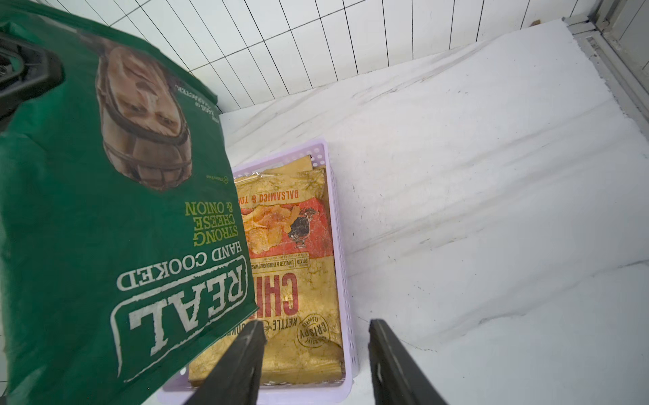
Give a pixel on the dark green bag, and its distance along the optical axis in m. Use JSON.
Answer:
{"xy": [105, 210], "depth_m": 0.130}

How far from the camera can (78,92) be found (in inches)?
5.10

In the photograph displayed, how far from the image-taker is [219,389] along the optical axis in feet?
0.20

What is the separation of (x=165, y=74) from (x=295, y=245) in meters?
0.24

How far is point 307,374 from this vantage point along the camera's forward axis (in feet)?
0.86

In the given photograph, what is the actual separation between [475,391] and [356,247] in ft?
0.67

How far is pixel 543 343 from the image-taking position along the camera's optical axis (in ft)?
0.79

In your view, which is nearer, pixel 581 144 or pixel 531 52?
pixel 581 144

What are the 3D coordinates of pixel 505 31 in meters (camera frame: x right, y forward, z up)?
(0.391, 0.467, 0.328)

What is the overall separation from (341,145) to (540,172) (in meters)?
0.32

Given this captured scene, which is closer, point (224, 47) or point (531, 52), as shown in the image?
point (531, 52)

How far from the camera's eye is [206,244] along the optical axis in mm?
182

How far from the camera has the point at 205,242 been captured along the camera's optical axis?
180 mm

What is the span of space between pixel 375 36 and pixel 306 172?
1.253ft

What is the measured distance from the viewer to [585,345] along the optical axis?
0.23 meters

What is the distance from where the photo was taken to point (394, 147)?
436 mm

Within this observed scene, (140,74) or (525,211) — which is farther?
(525,211)

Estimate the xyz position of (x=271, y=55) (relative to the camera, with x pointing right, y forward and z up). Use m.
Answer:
(-0.121, 0.610, 0.367)
